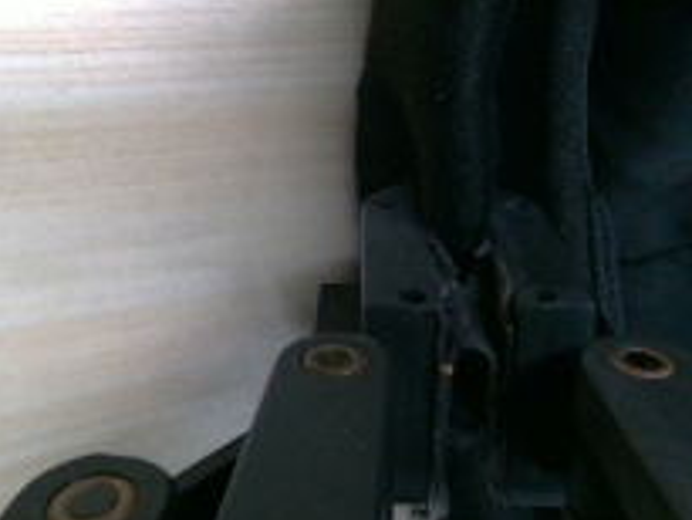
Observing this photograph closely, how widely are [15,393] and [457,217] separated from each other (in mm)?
76

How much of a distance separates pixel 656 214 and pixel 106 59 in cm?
12.2

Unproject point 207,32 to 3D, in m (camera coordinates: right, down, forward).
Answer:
(-0.023, -0.038, 0.122)

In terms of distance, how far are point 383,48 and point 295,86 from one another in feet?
0.068

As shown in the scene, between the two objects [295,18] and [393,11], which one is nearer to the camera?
[393,11]

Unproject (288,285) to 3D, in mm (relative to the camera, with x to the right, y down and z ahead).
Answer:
(-10, 4, 135)

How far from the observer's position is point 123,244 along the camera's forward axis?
123 millimetres

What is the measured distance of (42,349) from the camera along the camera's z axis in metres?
0.121

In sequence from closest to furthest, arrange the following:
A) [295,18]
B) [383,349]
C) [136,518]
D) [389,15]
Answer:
1. [136,518]
2. [383,349]
3. [389,15]
4. [295,18]

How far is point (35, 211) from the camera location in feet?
0.385

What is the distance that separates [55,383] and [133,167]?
0.037 metres

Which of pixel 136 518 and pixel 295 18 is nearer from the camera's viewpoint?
pixel 136 518

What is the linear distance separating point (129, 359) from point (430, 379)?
0.063m

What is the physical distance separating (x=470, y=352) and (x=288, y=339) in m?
0.055

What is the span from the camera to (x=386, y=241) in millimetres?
94

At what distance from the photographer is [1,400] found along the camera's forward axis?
4.74 inches

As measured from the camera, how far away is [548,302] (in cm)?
8.2

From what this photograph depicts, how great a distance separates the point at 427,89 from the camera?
96 mm

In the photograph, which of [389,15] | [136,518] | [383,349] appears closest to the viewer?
[136,518]

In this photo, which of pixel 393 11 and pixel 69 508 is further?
pixel 393 11

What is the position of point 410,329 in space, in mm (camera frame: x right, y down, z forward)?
(7, 7, 81)

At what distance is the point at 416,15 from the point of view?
3.77 inches

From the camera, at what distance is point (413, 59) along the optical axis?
0.320 feet
